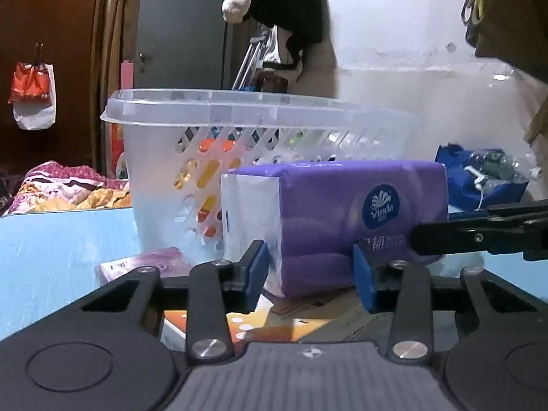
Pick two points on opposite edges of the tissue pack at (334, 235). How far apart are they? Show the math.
Physical size ≈ 6.0 cm
Opposite edges: (332, 162), (337, 288)
Size in the image = √((337 - 332)² + (288 - 162)²) = 126 px
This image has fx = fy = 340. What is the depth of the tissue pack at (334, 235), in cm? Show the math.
Distance = focal length · physical size / size in the image = 340 · 6.0 / 126 = 16.2 cm
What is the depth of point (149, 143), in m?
0.204
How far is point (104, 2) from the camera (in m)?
2.003
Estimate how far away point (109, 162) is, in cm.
221.0
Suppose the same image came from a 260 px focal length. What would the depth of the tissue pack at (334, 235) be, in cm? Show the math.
Distance = focal length · physical size / size in the image = 260 · 6.0 / 126 = 12.4 cm
